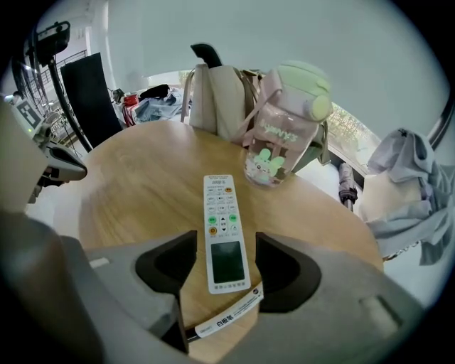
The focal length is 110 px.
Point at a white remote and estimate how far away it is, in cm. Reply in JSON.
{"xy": [228, 273], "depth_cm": 9.0}
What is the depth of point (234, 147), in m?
0.257
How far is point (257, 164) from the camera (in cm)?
15.2
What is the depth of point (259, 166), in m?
0.150
